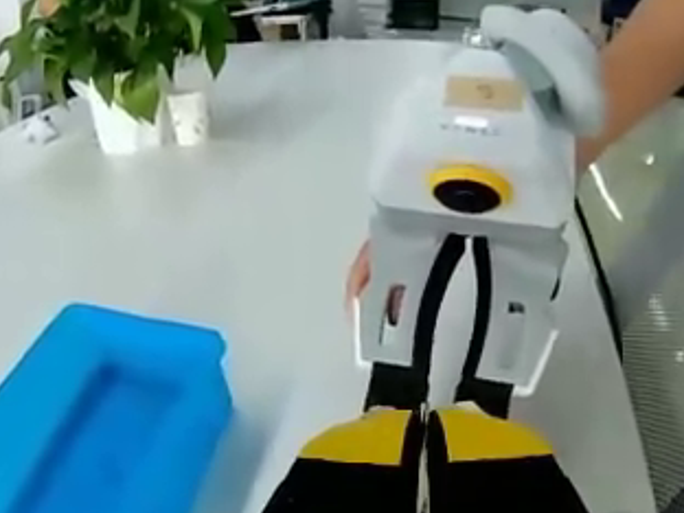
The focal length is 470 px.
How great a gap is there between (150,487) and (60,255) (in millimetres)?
336

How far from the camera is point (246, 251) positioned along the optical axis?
0.415 meters

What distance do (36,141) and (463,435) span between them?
970 mm

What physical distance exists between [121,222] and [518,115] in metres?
0.451

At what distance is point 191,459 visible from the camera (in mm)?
214

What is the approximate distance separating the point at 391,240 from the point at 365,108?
2.145 feet

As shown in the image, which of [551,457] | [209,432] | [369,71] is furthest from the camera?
[369,71]

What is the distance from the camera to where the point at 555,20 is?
0.464 ft

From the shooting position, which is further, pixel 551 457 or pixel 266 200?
pixel 266 200

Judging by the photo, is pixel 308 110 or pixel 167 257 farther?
pixel 308 110

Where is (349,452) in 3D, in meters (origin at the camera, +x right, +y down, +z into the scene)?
(0.000, 0.042, 0.093)

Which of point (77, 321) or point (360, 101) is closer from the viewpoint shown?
point (77, 321)

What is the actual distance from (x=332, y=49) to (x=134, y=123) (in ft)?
3.284

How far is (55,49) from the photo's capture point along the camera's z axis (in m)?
0.498

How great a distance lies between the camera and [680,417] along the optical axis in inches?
8.56

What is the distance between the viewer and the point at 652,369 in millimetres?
258

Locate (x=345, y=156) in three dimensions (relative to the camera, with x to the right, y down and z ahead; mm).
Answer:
(3, -130, 600)

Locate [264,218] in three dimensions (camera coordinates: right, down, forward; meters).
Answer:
(-0.080, -0.038, 0.466)

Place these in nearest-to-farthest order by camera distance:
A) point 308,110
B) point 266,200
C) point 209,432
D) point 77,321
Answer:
1. point 209,432
2. point 77,321
3. point 266,200
4. point 308,110

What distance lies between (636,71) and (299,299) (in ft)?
0.939

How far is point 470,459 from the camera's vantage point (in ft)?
0.280

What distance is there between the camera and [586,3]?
13.845 ft

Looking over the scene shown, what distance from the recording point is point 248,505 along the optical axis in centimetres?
21.2
